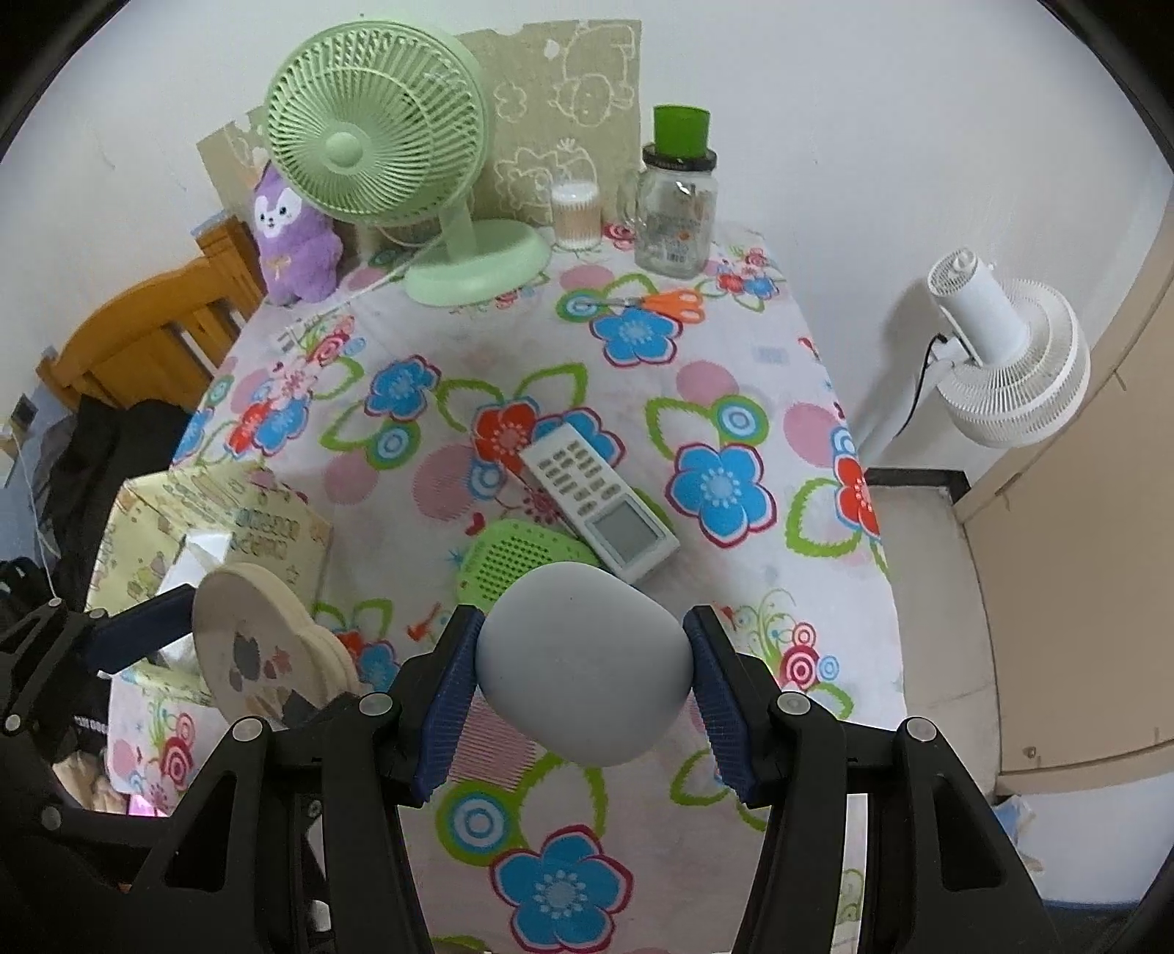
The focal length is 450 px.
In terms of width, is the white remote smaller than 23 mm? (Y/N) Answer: N
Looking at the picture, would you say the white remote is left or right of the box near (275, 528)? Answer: right
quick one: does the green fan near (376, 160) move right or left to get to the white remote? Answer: right
